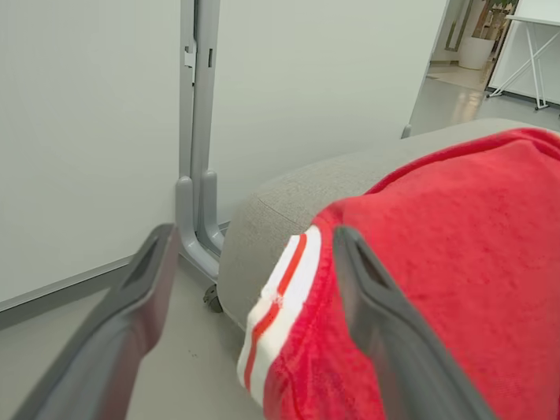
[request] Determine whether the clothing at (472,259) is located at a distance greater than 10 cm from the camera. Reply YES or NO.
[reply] YES
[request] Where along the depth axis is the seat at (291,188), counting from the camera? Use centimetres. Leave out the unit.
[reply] 59.6
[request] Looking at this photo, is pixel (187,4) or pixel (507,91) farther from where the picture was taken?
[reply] pixel (507,91)
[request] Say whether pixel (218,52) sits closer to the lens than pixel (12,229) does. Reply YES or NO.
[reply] NO
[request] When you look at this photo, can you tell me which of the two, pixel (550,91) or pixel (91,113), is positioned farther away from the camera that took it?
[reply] pixel (550,91)
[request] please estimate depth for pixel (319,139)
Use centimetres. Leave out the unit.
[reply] 110.3
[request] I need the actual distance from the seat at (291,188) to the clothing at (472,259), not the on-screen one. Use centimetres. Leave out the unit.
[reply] 45.6
